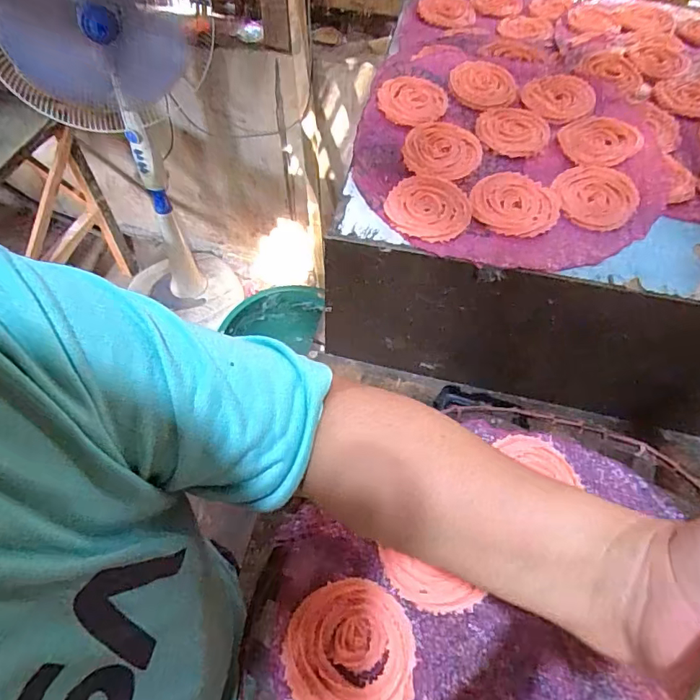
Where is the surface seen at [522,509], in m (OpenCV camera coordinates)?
(0.076, 0.070, 0.226)

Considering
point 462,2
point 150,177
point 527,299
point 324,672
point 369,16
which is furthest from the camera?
point 150,177

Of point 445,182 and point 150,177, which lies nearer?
point 445,182

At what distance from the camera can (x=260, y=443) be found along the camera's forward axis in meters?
0.262

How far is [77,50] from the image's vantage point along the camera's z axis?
112.0cm

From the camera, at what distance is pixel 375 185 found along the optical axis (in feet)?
1.689

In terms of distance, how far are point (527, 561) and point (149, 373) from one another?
0.618 feet

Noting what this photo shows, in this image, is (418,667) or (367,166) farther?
(367,166)

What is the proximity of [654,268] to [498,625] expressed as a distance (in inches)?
13.61

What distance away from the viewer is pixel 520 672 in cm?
33.6

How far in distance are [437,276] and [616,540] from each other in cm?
32.9

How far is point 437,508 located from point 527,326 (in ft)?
1.129

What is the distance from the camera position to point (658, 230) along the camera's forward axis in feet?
1.630

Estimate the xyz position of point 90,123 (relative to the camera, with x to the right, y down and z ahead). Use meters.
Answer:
(-0.550, -0.482, 0.973)

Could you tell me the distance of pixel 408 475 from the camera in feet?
0.825

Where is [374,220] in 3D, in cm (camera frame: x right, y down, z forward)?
(2.5, -13.3, 49.1)

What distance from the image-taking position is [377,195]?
20.05 inches

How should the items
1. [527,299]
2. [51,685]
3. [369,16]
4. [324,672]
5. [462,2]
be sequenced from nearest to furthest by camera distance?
[51,685] < [324,672] < [527,299] < [462,2] < [369,16]

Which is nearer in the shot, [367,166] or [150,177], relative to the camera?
[367,166]

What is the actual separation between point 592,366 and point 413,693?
390mm

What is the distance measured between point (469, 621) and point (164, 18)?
1278 mm

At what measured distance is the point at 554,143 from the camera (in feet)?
1.800

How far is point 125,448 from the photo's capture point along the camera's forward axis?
223 millimetres
